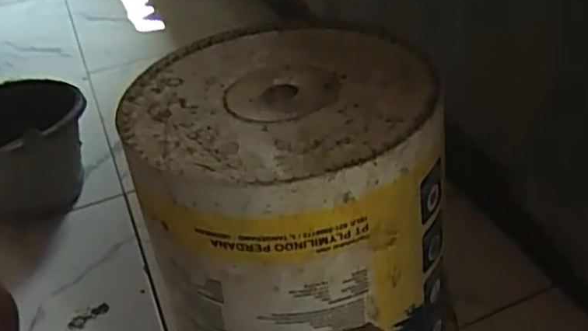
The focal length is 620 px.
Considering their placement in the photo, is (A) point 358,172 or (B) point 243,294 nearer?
(A) point 358,172

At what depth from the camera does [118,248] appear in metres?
0.957

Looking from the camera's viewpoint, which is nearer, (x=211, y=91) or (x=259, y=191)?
(x=259, y=191)

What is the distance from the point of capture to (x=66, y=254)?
972 millimetres

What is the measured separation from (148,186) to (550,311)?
21.13 inches

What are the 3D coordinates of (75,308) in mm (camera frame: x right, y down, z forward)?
(-295, 196, 870)

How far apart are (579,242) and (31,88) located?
84.9 cm

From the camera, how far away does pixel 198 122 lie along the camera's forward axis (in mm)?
491

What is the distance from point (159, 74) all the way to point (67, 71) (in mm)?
1020

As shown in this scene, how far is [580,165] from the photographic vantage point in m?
0.641

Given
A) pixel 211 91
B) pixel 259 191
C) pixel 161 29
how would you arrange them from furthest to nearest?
pixel 161 29 → pixel 211 91 → pixel 259 191

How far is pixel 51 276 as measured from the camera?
3.142ft

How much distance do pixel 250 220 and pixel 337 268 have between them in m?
0.081

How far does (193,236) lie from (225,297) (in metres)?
0.060

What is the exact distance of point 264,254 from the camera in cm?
45.3

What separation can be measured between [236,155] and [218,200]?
0.040 metres

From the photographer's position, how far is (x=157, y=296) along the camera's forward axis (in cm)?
85.0

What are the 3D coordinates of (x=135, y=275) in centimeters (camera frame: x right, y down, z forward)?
(-22.1, 15.6, 89.8)

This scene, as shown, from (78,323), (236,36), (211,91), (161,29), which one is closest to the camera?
(211,91)

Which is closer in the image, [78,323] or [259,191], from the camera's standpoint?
[259,191]

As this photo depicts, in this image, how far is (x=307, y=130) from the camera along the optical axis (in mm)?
475

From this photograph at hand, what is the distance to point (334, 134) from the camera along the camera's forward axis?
18.20 inches

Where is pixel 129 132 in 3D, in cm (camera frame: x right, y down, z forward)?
(-12.3, -2.5, 48.6)
